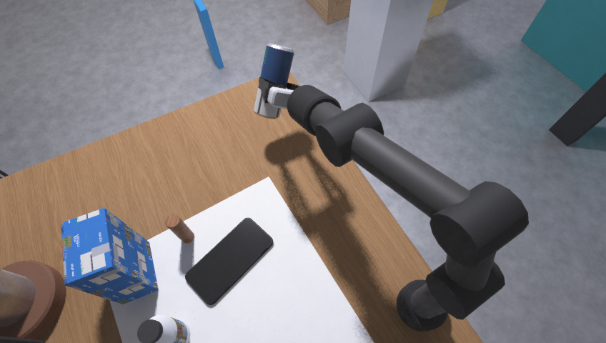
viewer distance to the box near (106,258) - 46.0cm.
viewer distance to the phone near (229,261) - 60.9cm.
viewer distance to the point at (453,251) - 33.0cm.
